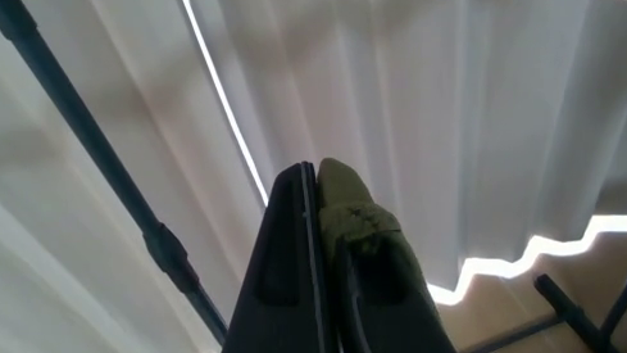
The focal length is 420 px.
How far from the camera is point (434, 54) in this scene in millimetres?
732

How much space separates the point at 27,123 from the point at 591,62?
99.1 cm

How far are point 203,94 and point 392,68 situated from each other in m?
0.321

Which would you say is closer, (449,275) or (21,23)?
(21,23)

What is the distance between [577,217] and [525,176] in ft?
0.947

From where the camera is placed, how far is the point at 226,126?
70.4 centimetres

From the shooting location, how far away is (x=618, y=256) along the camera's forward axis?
46.24 inches

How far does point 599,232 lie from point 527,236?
0.804ft

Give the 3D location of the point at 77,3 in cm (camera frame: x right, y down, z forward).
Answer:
(-30.9, -22.7, 53.4)

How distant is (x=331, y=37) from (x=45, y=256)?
66.9 centimetres

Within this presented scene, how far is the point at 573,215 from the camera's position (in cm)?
113.6

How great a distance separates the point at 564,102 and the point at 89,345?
1.204 meters

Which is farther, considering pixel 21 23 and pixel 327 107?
pixel 327 107

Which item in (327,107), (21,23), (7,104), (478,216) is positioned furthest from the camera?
(478,216)

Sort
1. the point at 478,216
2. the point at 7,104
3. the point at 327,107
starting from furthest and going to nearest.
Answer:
1. the point at 478,216
2. the point at 327,107
3. the point at 7,104

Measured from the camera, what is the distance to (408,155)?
86.3cm

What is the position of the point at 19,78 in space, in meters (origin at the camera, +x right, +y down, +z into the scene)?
(-0.408, -0.136, 0.557)

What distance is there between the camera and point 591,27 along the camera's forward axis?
788 millimetres

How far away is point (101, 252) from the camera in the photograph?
0.803 metres

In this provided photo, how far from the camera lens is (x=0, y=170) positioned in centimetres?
62.9

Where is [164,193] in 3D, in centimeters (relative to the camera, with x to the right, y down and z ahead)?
(-27.4, 3.0, 75.0)

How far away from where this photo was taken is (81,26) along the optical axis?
55.0cm
